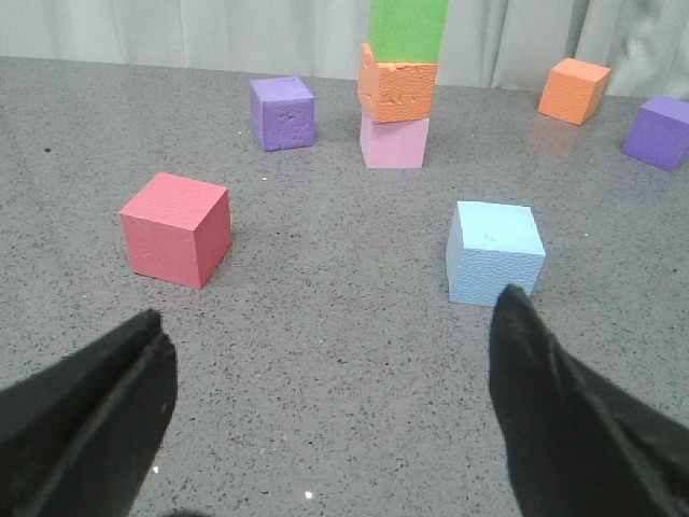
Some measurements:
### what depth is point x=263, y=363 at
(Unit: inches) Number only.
14.5

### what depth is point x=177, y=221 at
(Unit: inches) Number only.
15.3

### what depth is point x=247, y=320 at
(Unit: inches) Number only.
15.7

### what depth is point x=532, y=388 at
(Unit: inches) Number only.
3.6

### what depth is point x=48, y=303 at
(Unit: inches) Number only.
15.8

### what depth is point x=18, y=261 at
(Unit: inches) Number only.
17.1

